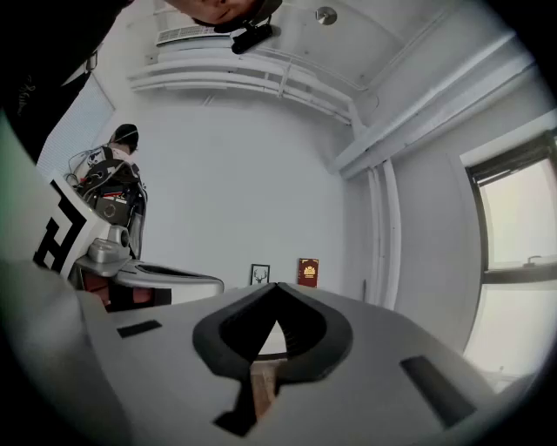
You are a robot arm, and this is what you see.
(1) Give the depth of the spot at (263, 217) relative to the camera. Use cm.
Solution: 111.6cm
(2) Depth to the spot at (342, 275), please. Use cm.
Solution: 122.0cm
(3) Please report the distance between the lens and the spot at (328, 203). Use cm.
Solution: 131.6cm
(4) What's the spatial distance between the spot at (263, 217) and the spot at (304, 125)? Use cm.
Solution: 131.6cm
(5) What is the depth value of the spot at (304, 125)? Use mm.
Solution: 1448mm
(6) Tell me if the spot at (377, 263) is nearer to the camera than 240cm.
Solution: yep
